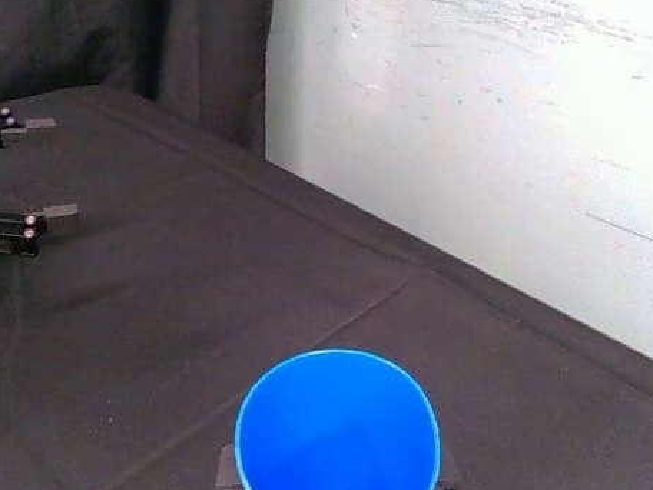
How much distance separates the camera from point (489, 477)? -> 31.1 cm
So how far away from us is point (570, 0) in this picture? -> 60.4 cm
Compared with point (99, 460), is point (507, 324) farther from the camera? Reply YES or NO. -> YES
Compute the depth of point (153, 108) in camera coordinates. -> 73.4 cm
